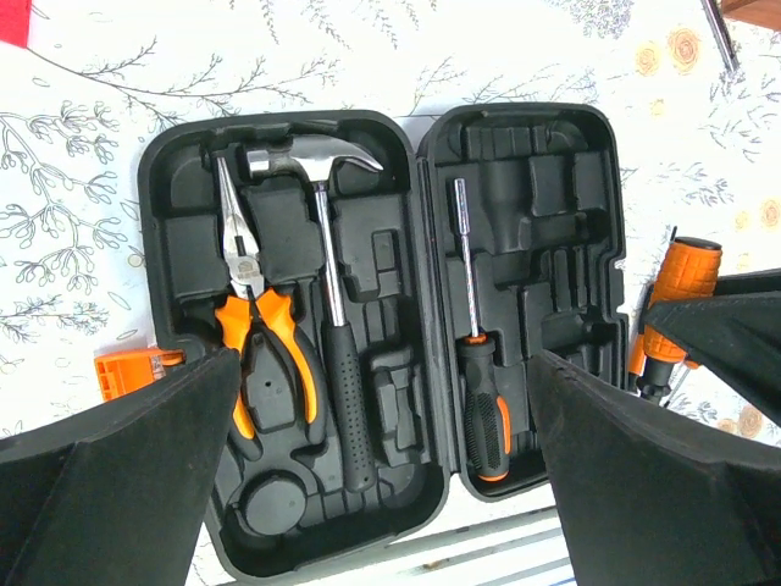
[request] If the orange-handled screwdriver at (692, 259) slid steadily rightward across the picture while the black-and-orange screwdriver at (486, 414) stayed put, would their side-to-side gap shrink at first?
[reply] no
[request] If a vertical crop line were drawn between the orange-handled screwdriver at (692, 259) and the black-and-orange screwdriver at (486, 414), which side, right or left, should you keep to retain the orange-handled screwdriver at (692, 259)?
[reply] right
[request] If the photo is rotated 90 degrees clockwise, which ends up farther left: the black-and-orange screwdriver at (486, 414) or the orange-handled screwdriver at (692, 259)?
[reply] the black-and-orange screwdriver
